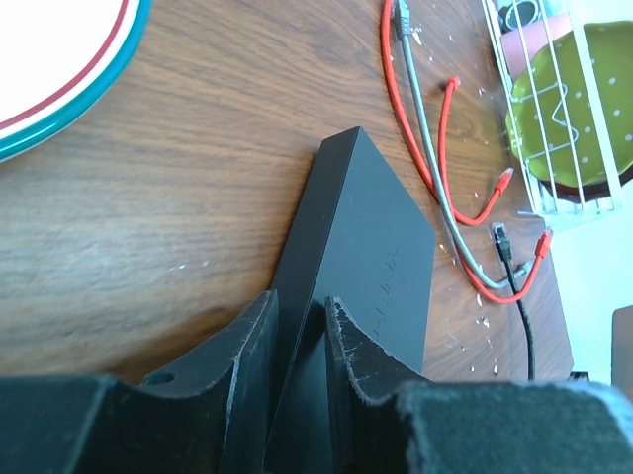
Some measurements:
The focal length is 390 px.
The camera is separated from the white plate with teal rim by 10.3 centimetres.
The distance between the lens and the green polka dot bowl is 45.5 centimetres.
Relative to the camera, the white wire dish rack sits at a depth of 49.8 centimetres.
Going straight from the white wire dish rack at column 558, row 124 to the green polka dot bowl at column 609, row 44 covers 9.9 centimetres.
